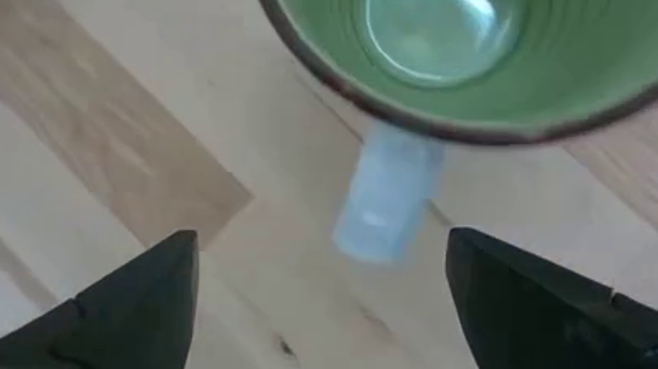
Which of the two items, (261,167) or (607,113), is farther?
(261,167)

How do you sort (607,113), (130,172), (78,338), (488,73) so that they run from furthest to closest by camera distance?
1. (130,172)
2. (488,73)
3. (607,113)
4. (78,338)

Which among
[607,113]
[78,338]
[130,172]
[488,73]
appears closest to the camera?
[78,338]

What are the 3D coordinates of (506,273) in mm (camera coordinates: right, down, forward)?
(27, 14, 88)

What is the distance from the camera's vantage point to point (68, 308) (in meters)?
0.07

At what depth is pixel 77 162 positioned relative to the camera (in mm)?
206

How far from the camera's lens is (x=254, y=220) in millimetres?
201

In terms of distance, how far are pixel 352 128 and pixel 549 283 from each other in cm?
12.0

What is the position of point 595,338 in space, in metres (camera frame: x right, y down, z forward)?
(0.032, 0.018, 0.069)

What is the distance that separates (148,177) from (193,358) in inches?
2.86

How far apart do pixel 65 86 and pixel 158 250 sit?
0.471 ft

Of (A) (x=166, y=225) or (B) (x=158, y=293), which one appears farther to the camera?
(A) (x=166, y=225)

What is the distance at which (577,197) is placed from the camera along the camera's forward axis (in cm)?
19.0

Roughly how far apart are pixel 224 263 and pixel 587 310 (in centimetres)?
15.0

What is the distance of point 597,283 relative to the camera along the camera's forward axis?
80 millimetres

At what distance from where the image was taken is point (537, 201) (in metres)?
0.19

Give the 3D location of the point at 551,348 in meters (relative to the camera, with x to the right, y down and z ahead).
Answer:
(0.030, 0.022, 0.078)

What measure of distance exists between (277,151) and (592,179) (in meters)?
0.11

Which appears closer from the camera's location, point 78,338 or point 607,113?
point 78,338

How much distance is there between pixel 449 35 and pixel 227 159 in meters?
0.09

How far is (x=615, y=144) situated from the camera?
187 millimetres

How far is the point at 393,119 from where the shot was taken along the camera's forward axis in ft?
0.30

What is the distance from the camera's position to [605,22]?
0.418 feet
